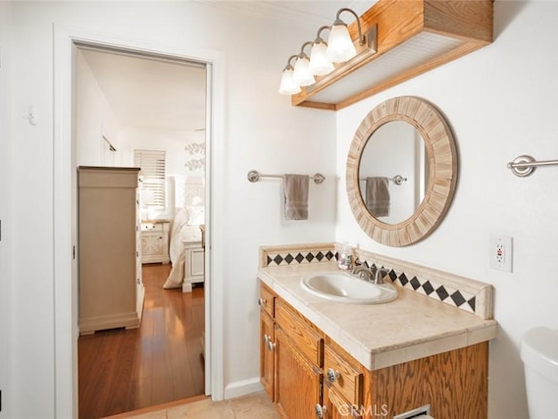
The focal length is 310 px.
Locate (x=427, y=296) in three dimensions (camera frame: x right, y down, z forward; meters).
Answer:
(0.70, 0.41, 1.44)

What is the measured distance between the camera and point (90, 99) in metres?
3.19

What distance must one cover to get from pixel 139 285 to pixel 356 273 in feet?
8.89

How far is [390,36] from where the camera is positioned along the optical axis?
48.1 inches

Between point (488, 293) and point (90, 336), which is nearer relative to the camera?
point (488, 293)

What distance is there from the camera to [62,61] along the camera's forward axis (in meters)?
1.63

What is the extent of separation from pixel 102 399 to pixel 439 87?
8.62ft

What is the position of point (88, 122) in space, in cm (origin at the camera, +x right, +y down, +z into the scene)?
(-188, -86, 312)

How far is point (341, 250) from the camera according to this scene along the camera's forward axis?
211cm

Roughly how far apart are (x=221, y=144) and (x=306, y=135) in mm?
594

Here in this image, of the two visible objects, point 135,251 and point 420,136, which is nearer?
point 420,136

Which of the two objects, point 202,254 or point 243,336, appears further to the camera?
point 202,254

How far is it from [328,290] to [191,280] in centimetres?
288

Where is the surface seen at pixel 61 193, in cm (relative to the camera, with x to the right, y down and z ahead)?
(-113, -8, 165)

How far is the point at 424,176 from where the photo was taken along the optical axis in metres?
1.46

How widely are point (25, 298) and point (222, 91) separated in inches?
60.4

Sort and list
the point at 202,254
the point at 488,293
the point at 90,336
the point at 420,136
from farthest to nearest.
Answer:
the point at 202,254, the point at 90,336, the point at 420,136, the point at 488,293

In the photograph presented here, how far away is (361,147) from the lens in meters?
1.87

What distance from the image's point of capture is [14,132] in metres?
1.57

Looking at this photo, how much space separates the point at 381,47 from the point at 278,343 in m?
1.54

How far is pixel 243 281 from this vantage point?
6.59 ft

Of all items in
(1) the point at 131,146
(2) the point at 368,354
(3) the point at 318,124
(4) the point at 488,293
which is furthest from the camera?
(1) the point at 131,146

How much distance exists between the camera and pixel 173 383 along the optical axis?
2.19 metres
